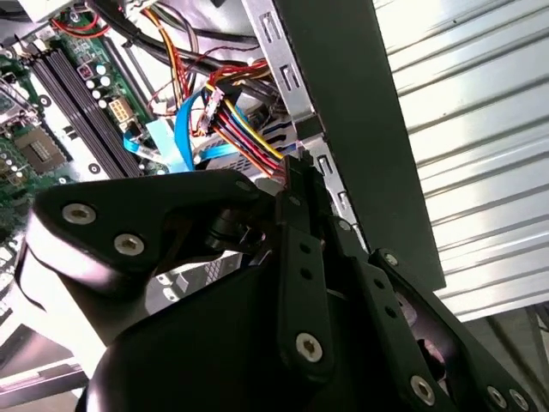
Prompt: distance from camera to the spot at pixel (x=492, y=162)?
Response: Measured from the camera, the spot at pixel (x=492, y=162) is 35.0 centimeters away.

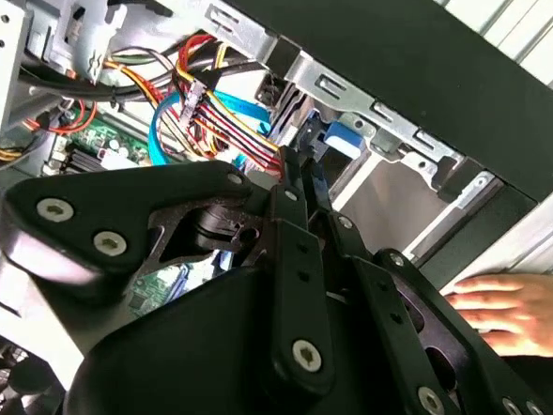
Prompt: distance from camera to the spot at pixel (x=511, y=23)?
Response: Measured from the camera, the spot at pixel (x=511, y=23) is 28.1 centimeters away.

